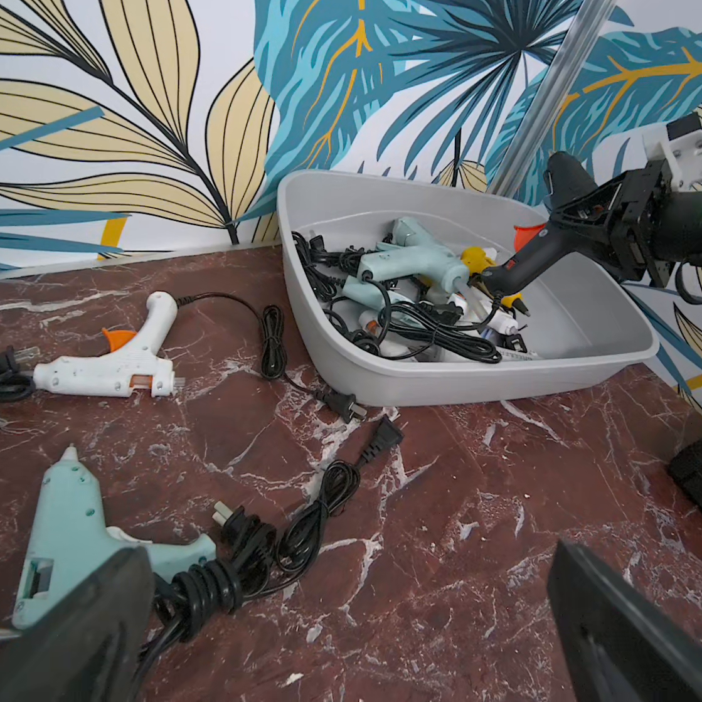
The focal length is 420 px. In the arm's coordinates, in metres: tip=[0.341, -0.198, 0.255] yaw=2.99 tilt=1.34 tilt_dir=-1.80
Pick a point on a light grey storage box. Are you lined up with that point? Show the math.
Light grey storage box: pixel (465, 392)
Where the gripper would land if it went straight down: below the picture
Gap right in the picture ~ 0.187 m
Gap up in the picture ~ 0.251 m
Picture right, in the arm's axes = (cos(yaw), sin(yaw)) = (cos(2.99), sin(2.99)) = (-0.989, 0.151)
Picture up, in the arm's axes = (-sin(yaw), cos(yaw)) = (-0.151, -0.989)
Move = gap right * picture right + gap up * picture up = 0.187 * (-0.989, 0.151) + 0.251 * (-0.151, -0.989) = (-0.223, -0.220) m
Target = tip + move = (0.341, -0.198) + (-0.223, -0.220) = (0.118, -0.418) m
Length of the move = sqrt((-0.223)**2 + (-0.220)**2) = 0.313 m
Lined up (within 0.02 m)? 0.313 >= 0.02, so no
